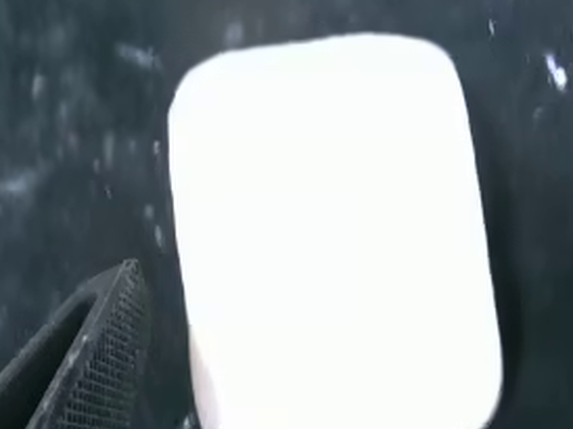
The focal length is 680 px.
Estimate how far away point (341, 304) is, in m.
0.13
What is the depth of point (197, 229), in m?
0.13
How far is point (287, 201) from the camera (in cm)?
13.4
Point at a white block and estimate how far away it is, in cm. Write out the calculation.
Pixel: (331, 258)
Edges: (183, 277), (485, 239)
Span in pixels = sqrt((485 - 183)^2 + (277 - 239)^2) = 304 px
Physical span ≈ 6.1 cm
Depth = focal length * physical span / span in pixels = 680 * 6.1 / 304 = 13.6 cm
